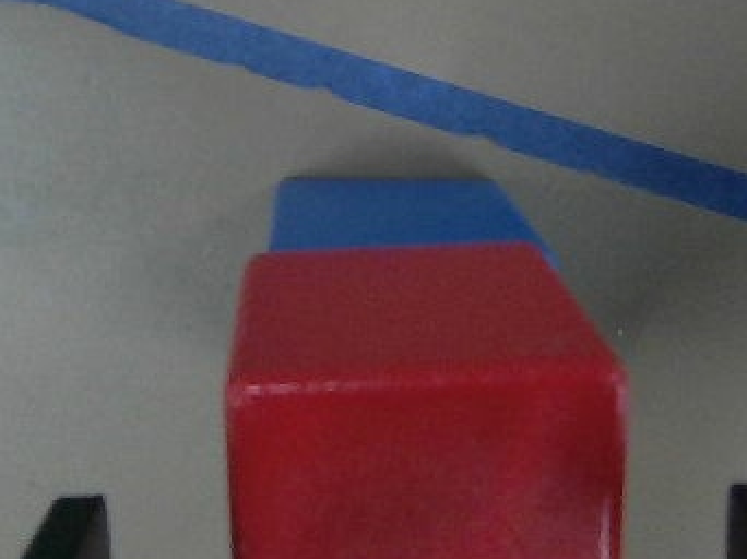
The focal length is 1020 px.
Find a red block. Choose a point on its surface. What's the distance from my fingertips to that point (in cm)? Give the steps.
Where the fingertips would meet: pixel (411, 512), depth ≈ 16.0 cm
Red block: pixel (427, 396), depth ≈ 12.2 cm
Ahead = object depth − fingertip depth = 12.2 − 16.0 = -3.8 cm
Right of the fingertips ≈ -0.1 cm
Down from the fingertips ≈ -2.8 cm
Straight-line distance = √(ahead² + right² + down²) = √((-3.8)² + (-0.1)² + (-2.8)²) = 4.7 cm
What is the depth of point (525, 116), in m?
0.215
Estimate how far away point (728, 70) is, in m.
0.215
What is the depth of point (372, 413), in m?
0.122
